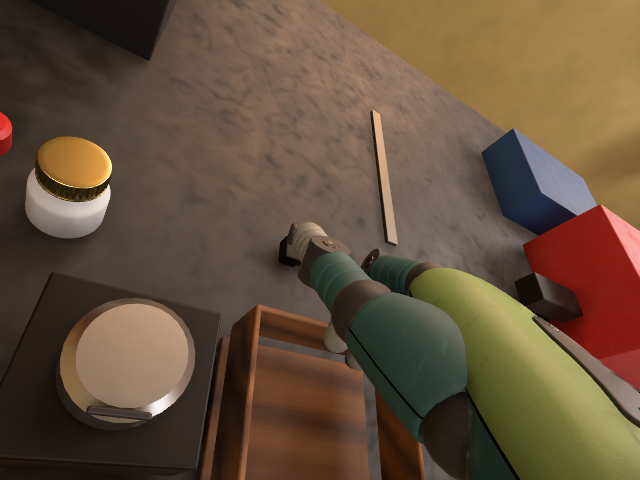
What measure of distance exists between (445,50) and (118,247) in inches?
79.69

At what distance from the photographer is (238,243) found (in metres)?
0.420

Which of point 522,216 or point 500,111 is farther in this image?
point 500,111

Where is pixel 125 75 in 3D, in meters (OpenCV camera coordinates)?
(-0.221, -0.187, 0.446)

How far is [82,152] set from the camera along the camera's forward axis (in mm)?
293

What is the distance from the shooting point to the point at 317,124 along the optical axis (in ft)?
2.027

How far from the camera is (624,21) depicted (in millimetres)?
1831

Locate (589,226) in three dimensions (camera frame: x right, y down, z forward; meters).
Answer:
(0.497, -0.025, 0.724)

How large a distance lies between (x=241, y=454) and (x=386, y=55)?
2.990 feet

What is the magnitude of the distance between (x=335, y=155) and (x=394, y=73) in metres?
0.415

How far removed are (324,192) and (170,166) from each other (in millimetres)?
208

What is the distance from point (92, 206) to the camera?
305 mm

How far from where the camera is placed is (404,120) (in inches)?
31.72

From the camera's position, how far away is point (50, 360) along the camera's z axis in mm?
216

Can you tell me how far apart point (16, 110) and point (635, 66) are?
263.2 cm

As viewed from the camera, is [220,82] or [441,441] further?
[220,82]

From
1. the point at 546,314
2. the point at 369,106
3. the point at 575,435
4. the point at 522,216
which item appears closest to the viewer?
the point at 575,435

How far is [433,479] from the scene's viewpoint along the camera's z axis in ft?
1.351

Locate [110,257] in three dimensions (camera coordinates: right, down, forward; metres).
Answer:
(-0.180, 0.015, 0.337)

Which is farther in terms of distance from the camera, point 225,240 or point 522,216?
point 522,216

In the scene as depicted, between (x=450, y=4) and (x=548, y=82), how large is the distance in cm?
73.7

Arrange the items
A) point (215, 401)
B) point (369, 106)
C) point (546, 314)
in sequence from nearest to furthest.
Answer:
point (215, 401) → point (546, 314) → point (369, 106)

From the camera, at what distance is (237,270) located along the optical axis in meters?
0.402
